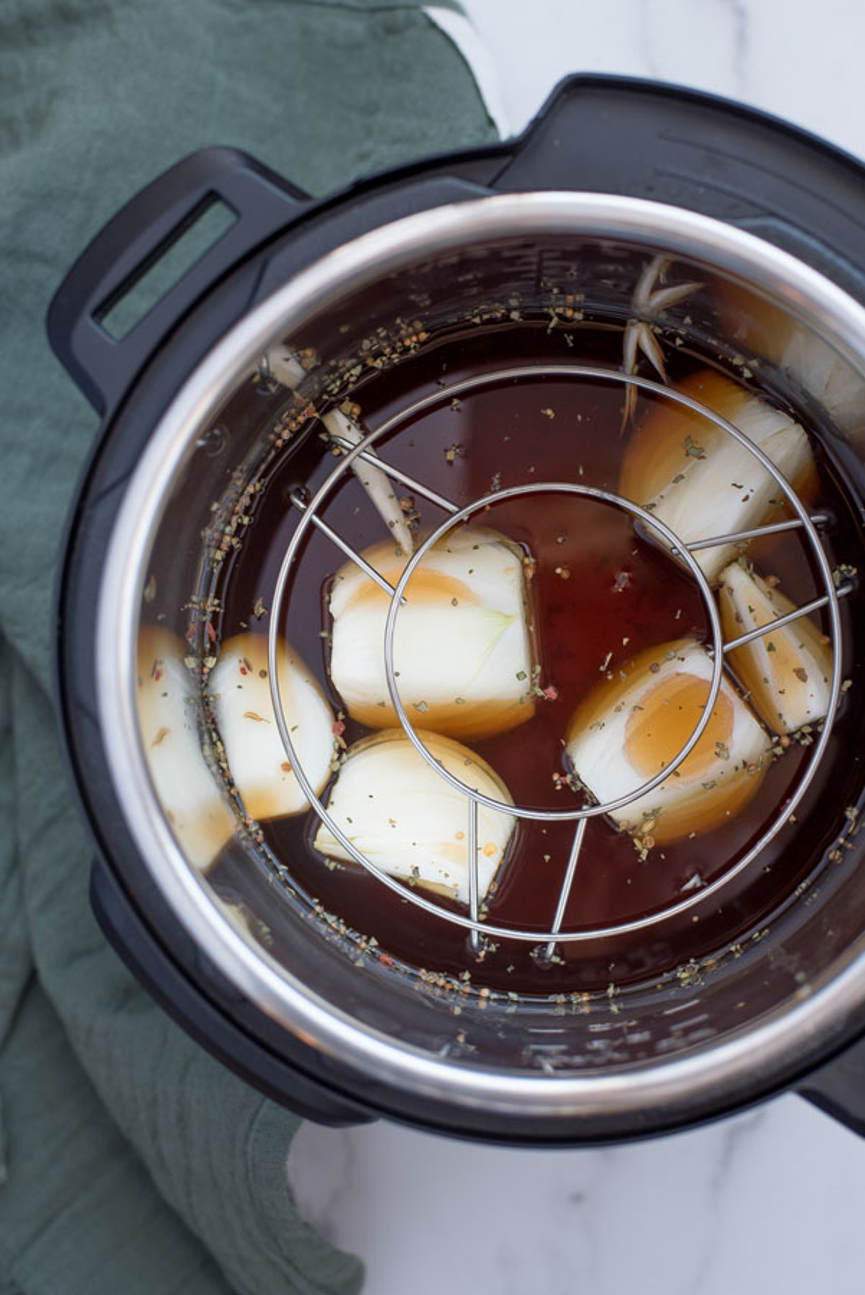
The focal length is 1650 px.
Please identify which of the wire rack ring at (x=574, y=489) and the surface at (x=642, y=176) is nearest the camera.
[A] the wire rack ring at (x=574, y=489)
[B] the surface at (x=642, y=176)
[B] the surface at (x=642, y=176)

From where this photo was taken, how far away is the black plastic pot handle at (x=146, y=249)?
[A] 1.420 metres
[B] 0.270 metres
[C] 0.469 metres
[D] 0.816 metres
[C] 0.469 metres

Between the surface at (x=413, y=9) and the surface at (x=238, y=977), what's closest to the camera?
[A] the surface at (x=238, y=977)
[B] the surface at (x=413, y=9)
[A] the surface at (x=238, y=977)

